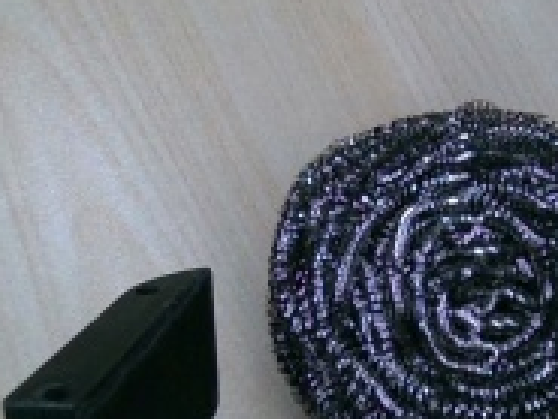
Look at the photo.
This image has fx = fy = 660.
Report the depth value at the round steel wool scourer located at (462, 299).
It's 0.087 meters away.

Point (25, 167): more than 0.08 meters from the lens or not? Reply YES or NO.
YES

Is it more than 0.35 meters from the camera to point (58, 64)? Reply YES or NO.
NO

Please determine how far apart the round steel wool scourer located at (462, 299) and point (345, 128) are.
About 0.058 meters.

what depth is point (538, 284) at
Around 0.085 meters.

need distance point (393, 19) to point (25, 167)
My estimate is 0.082 meters.

